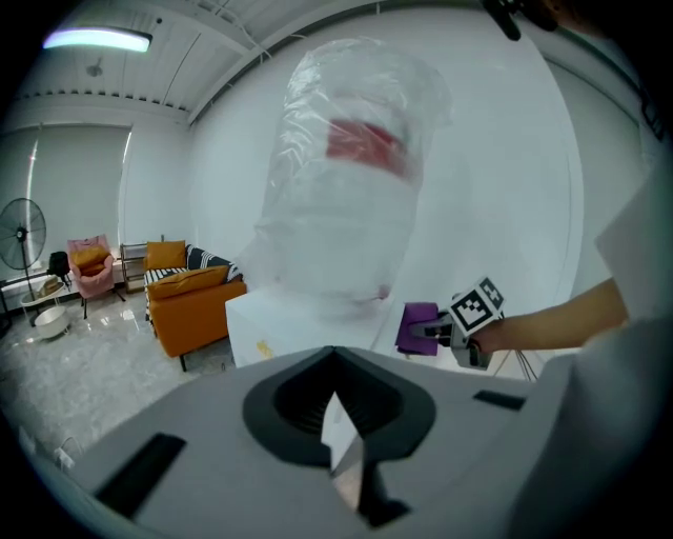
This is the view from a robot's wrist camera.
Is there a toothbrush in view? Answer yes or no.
No
